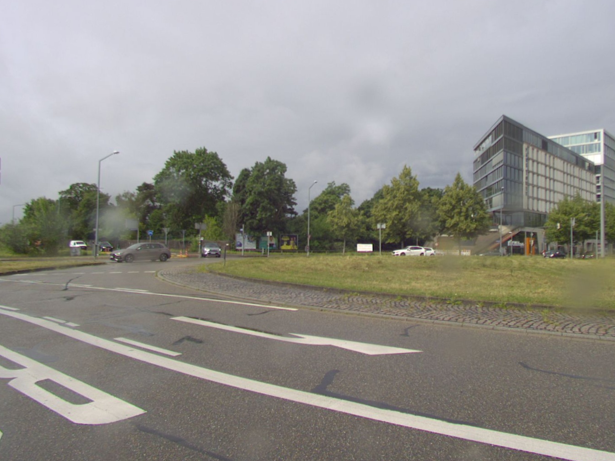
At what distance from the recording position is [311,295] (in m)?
11.8

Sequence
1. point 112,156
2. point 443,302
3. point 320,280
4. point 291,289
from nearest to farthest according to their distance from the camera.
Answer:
point 443,302
point 291,289
point 320,280
point 112,156

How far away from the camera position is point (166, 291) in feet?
44.4

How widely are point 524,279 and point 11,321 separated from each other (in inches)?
553

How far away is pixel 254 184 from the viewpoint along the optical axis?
77346 millimetres

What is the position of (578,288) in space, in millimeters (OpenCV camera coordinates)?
(6920, 1451, 11307)

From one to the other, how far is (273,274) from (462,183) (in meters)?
57.0

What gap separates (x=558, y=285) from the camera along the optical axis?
12842 millimetres

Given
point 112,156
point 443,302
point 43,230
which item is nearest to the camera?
point 443,302

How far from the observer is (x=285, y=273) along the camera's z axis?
1811cm

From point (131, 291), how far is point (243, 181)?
6593cm

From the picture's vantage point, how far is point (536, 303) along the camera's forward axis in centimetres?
883

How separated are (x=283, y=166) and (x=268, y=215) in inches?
374

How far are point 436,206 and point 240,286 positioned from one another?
191 feet

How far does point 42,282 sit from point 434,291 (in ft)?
45.6

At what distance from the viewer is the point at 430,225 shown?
221ft

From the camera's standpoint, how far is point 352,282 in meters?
14.3

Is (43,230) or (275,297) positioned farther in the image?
(43,230)

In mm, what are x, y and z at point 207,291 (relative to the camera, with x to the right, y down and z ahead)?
(-2816, 1679, 13156)

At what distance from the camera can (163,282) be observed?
1634 cm

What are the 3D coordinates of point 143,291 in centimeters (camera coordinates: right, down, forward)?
(-486, 175, 1393)

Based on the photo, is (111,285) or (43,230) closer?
(111,285)
